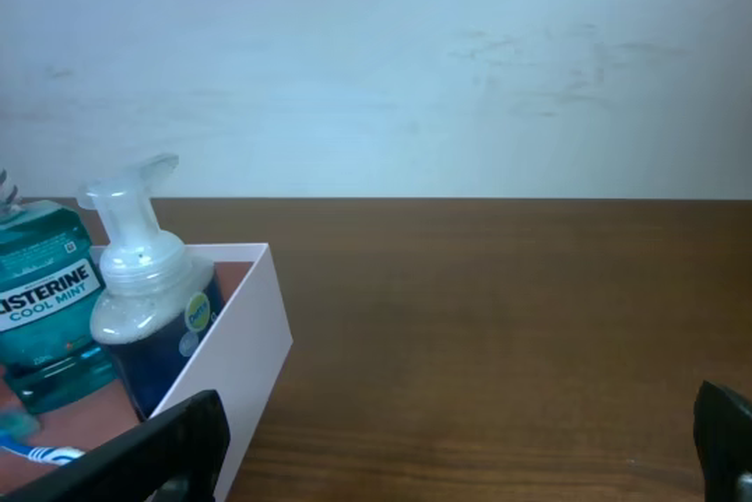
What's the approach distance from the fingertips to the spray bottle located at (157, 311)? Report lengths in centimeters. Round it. 14 cm
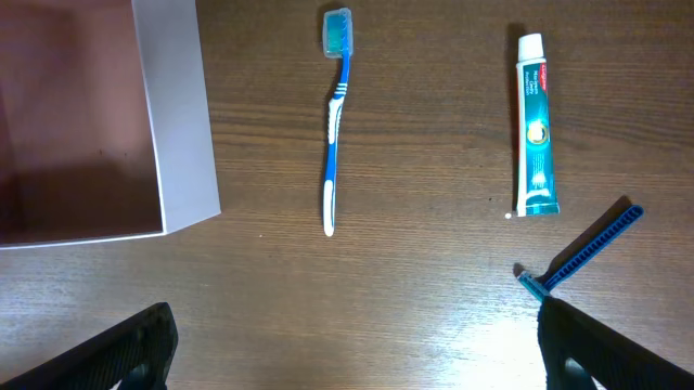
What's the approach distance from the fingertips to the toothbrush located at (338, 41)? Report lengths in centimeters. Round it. 24 cm
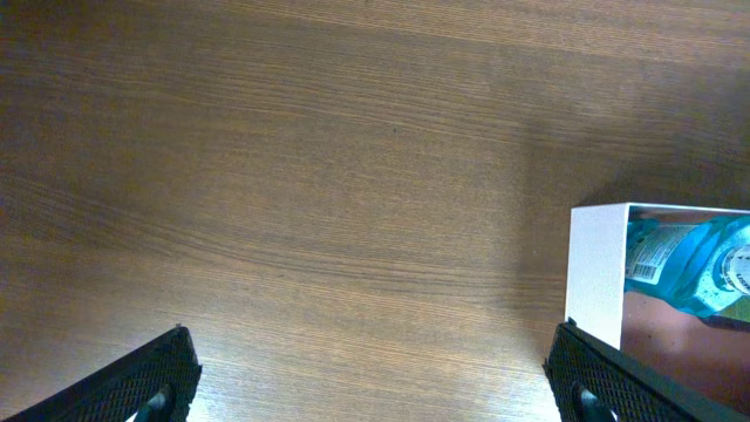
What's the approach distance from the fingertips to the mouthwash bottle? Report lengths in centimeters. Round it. 16 cm
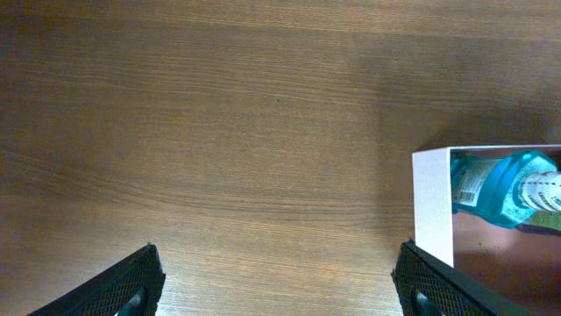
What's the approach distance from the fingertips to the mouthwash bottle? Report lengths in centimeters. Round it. 15 cm
